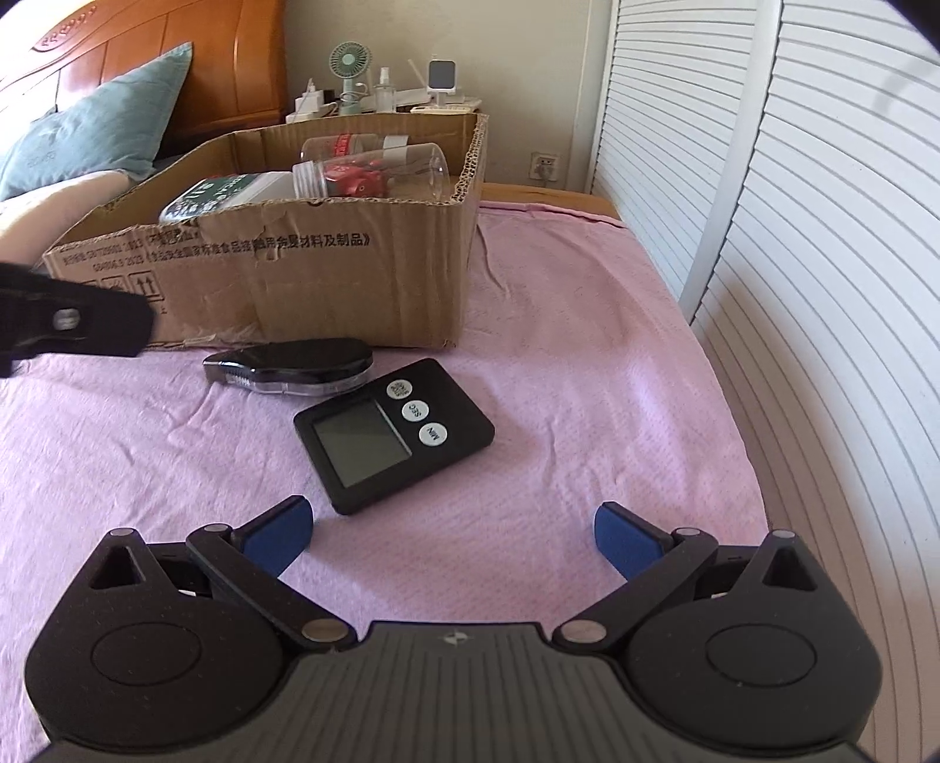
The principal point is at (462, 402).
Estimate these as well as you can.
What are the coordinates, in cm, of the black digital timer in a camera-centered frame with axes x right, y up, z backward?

(-2.6, -1.3, -16.9)

